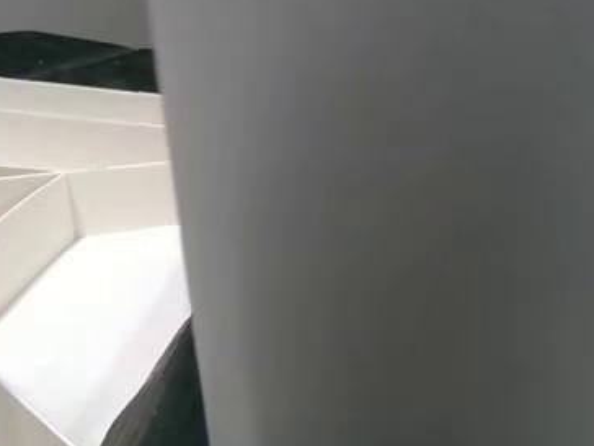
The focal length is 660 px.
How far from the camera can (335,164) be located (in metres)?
0.043

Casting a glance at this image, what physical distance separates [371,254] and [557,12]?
19mm

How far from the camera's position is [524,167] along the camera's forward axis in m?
0.041

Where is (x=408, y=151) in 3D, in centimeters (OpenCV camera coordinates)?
(0.7, -0.5, 4.1)

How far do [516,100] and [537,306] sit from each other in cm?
1.5

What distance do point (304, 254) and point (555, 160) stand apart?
0.059 feet

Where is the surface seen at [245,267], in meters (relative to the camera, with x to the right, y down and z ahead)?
(-0.004, 0.003, 0.051)

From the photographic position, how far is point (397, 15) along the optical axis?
0.126 ft

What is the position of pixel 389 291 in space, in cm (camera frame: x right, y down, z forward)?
(0.6, 0.5, 4.6)

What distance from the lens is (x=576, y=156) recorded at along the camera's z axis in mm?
40

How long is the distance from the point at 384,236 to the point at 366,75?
11mm

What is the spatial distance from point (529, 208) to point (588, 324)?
10mm

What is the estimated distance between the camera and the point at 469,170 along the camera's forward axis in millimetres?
41

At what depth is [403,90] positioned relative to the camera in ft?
0.131

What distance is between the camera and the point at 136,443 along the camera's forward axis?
6.2 cm

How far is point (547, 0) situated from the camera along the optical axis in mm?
37

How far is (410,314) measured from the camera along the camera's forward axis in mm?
46
